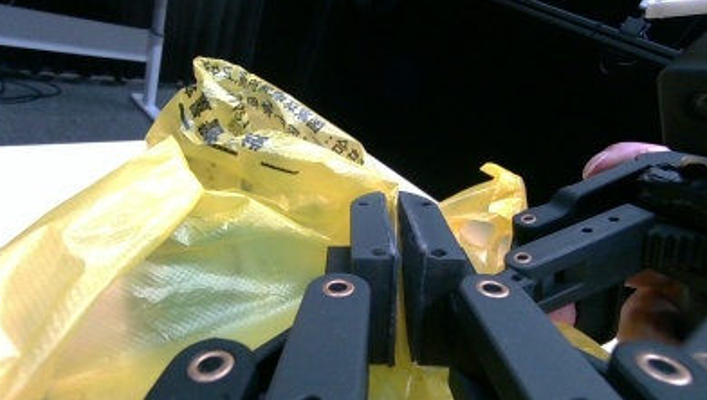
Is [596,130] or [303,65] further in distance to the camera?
[303,65]

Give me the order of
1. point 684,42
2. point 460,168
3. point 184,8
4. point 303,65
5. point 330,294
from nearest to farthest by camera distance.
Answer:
point 330,294 → point 684,42 → point 460,168 → point 303,65 → point 184,8

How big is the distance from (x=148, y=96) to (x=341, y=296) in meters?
2.218

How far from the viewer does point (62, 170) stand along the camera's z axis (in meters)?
0.379

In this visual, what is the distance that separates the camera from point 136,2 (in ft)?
6.567

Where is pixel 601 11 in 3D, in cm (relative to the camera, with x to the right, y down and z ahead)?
(69.8, -53.1, 108.8)

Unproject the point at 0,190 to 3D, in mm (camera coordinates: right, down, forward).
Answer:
(-299, -8, 331)

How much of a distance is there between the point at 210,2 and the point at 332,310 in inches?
104.89

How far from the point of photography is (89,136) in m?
1.634

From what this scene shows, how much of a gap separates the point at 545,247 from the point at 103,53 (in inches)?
82.46

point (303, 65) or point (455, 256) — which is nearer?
point (455, 256)

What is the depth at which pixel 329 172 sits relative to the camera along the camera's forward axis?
0.519 ft

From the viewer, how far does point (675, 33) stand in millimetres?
1011

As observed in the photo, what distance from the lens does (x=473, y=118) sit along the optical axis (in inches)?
51.77

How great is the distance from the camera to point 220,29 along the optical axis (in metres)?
2.436

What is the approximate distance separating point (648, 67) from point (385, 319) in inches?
50.03

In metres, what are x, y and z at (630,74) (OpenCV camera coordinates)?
(0.747, -0.338, 1.043)

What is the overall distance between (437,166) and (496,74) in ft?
1.190

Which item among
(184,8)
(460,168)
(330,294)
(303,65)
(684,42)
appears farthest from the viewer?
(184,8)

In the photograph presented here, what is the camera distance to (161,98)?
7.151 feet

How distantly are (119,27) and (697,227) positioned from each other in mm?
2149

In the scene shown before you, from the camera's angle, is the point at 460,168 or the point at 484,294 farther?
the point at 460,168

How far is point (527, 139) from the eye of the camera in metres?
1.226
